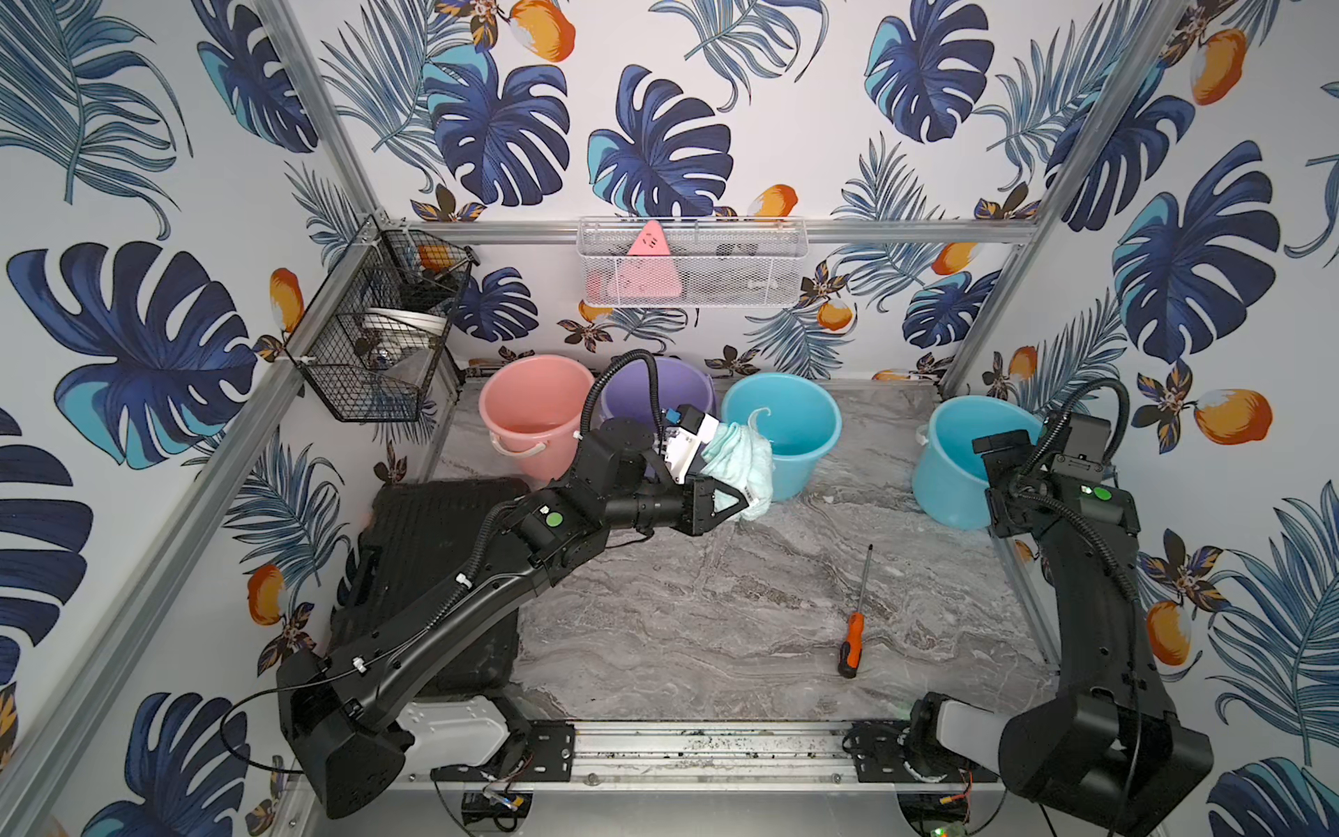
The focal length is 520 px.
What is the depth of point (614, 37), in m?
0.733
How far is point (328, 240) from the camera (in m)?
0.841
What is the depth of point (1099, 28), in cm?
73.4
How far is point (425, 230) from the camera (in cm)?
94.4
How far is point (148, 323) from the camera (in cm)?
54.1
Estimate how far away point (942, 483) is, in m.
0.887
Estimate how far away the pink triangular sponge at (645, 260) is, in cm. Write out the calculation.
Physical span ≈ 13.1 cm
Edge pixels: (645, 222), (645, 299)
Apparent span = 299 − 222 = 77 px
Distance = focal length × physical span ÷ apparent span = 520 × 13.1 ÷ 77 = 88.5 cm
